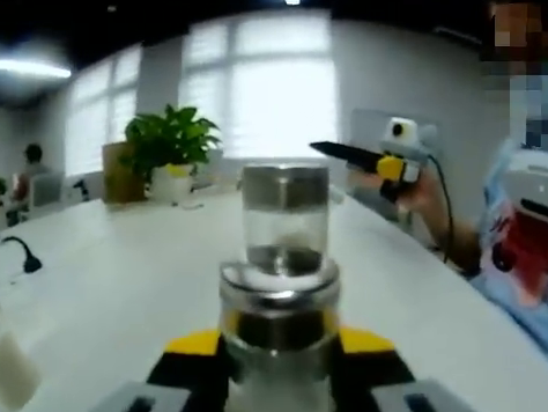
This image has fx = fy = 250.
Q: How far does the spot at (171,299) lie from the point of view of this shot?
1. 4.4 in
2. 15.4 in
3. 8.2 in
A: 3.
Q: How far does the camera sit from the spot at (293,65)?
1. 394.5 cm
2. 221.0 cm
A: 2.
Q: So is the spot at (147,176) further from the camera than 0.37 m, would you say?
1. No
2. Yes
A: 2.
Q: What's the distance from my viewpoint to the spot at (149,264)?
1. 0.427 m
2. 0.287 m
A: 2.
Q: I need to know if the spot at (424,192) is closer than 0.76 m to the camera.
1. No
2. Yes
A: 2.
